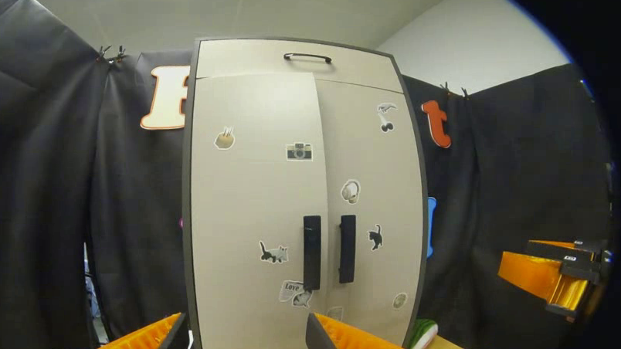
Point (250,312) is how far from the camera (centimetres)?

38.4

Can you tell how far point (268,237) is from the camera (centimetres)?

41.6

How far does the camera sit from point (411,194) (centimetres)?

52.5

